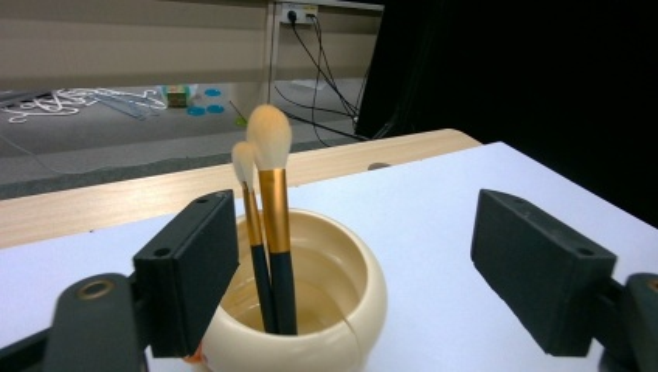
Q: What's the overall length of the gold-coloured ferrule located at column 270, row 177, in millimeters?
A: 44 mm
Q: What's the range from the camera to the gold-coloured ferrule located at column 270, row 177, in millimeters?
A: 181 mm
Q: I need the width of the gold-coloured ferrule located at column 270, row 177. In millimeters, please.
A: 13 mm
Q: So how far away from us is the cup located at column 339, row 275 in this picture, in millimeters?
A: 207 mm
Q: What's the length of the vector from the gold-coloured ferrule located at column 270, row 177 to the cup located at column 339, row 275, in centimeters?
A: 7.5 cm
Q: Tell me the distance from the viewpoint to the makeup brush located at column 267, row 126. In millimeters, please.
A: 179 mm
